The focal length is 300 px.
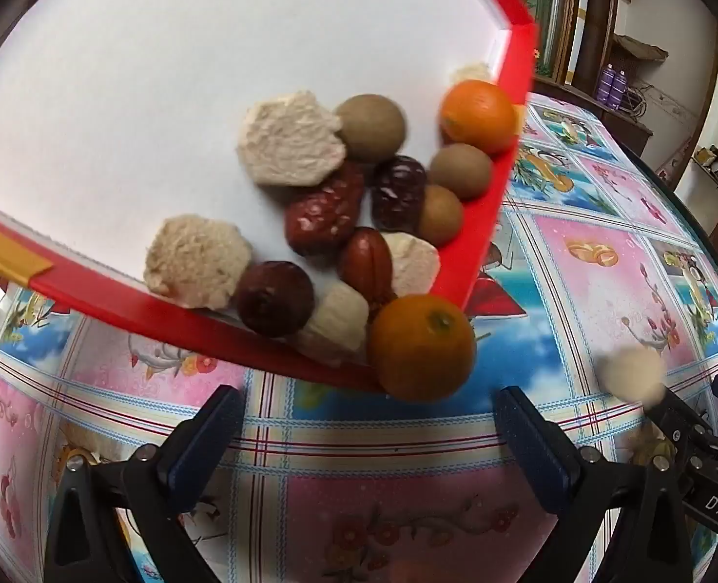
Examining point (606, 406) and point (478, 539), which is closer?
point (478, 539)

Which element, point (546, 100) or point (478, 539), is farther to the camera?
point (546, 100)

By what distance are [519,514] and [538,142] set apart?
1.187ft

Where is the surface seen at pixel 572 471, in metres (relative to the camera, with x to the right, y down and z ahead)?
(0.055, 0.045, 0.052)

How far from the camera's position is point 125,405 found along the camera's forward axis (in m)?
0.103

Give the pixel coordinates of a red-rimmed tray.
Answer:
(482, 217)

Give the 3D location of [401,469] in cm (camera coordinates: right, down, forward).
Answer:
(1.5, 6.3, 9.2)

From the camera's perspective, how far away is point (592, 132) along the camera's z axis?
32.1 cm

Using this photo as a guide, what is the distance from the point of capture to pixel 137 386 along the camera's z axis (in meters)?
0.110

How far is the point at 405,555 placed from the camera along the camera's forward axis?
0.071 meters

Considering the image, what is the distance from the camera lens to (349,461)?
0.310ft

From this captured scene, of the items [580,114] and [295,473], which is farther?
[580,114]

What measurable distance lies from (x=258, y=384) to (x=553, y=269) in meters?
0.167

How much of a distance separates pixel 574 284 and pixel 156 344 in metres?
0.231

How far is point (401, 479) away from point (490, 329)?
7.6 cm

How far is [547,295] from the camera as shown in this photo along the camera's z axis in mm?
138

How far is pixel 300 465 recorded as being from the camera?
0.093 m

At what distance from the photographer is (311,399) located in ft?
0.360
